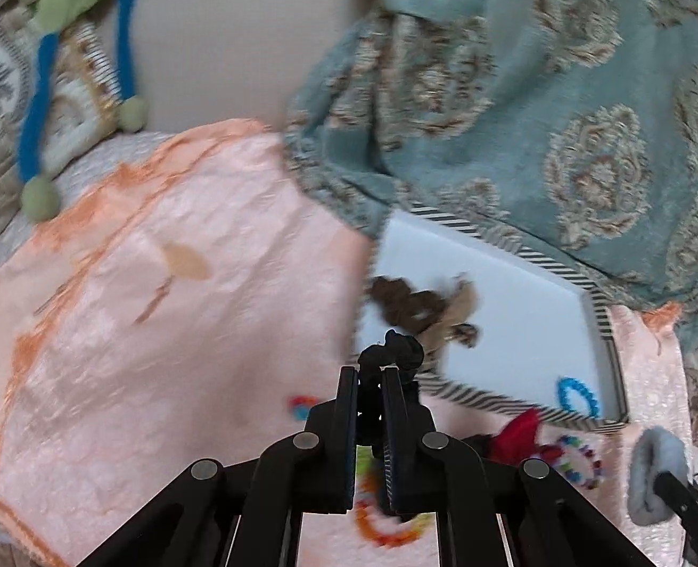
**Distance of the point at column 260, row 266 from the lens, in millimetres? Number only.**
311

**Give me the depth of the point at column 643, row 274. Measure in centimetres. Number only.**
41.1

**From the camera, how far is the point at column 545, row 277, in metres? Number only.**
0.409

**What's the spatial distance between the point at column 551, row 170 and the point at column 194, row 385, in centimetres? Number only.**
50.6

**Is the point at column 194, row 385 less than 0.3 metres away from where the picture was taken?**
Yes.

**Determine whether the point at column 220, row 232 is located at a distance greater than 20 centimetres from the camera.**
Yes.

